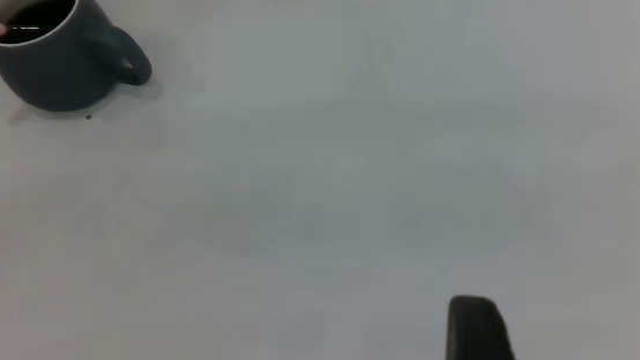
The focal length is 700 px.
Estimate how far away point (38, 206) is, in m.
0.521
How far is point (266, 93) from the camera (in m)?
0.562
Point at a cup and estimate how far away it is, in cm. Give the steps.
Location: (48, 61)
Endpoints: (10, 88), (99, 6)
Span in pixels = sqrt((99 - 10)^2 + (88 - 6)^2) = 121 px
Real span: about 9.3 cm
Depth = focal length * real span / span in pixels = 700 * 9.3 / 121 = 53.8 cm
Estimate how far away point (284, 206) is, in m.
0.514
